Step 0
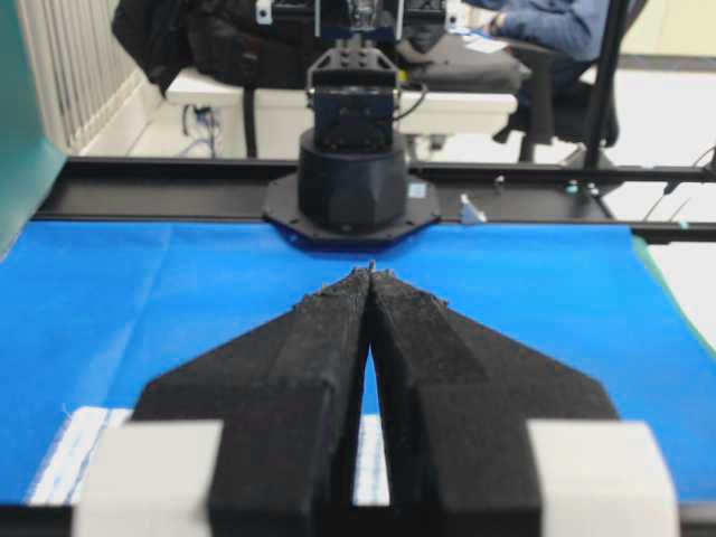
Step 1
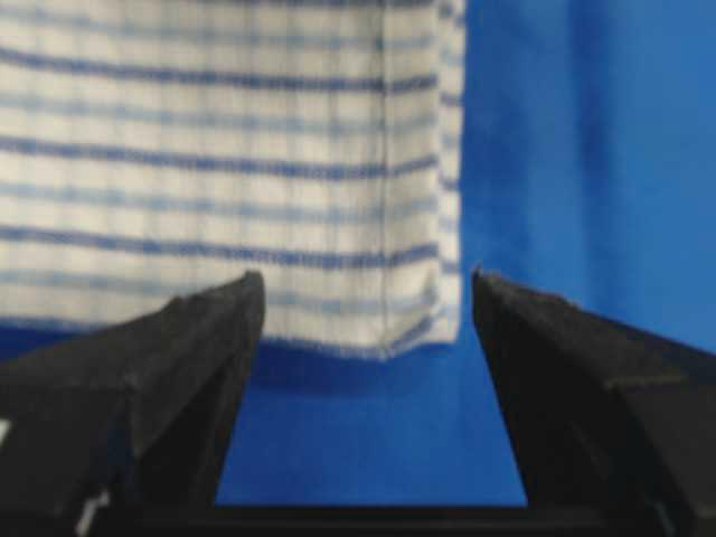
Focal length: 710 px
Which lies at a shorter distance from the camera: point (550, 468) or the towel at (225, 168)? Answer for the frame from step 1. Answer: Point (550, 468)
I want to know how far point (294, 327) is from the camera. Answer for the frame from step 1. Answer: 8.3 inches
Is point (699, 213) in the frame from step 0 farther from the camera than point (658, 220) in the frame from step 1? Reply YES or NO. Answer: YES
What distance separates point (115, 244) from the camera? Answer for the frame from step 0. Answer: 31.3 inches
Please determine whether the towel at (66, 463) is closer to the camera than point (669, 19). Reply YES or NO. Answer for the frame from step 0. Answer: YES
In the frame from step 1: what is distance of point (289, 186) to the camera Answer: 8.7 inches
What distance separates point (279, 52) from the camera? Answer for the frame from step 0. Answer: 62.1 inches
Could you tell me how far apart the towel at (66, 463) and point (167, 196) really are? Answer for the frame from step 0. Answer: 18.5 inches
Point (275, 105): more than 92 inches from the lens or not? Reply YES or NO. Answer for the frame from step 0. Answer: NO
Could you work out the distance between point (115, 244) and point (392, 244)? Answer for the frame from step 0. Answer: 12.2 inches
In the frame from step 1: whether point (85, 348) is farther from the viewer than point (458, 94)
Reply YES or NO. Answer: NO
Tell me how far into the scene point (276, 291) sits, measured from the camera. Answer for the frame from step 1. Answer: 8.4 inches
